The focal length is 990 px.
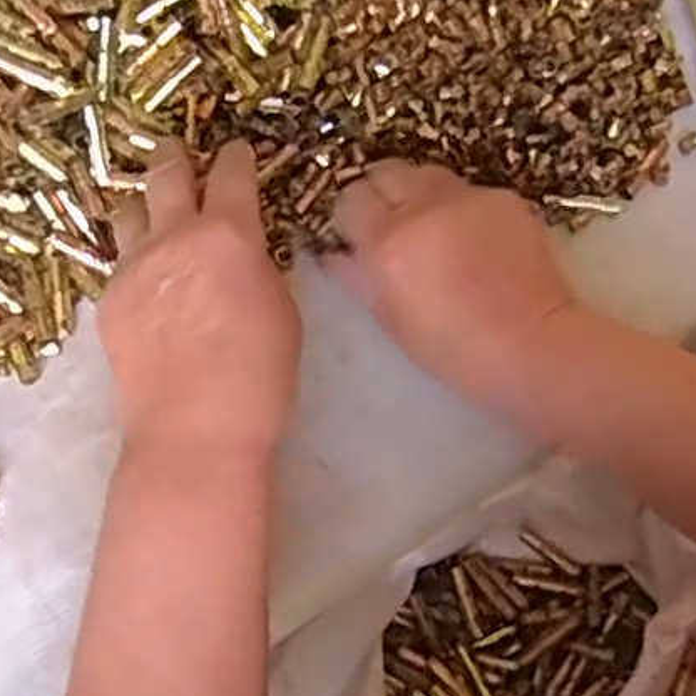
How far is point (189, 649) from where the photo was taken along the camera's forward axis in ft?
1.099

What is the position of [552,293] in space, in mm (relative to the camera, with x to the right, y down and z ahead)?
(88, -24, 427)

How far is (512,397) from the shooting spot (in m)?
0.424

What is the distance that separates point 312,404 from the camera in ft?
1.595

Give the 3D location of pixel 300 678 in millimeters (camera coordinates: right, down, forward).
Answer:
(-23, 160, 499)

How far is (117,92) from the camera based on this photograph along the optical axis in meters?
0.482

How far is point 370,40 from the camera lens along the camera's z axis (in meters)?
0.489

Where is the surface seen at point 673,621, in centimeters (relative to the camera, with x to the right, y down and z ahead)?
(16.0, 13.3, 50.0)

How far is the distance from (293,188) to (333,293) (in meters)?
0.059

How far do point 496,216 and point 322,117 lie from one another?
11.9 cm

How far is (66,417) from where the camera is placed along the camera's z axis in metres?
0.475

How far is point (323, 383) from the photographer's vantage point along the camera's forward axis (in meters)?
0.485

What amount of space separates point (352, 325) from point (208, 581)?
0.172 meters

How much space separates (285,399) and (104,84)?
0.196m

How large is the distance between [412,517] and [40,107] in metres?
0.265

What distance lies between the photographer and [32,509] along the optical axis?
46.2 centimetres

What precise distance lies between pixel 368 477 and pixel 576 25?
249 millimetres

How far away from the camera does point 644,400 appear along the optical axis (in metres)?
0.412
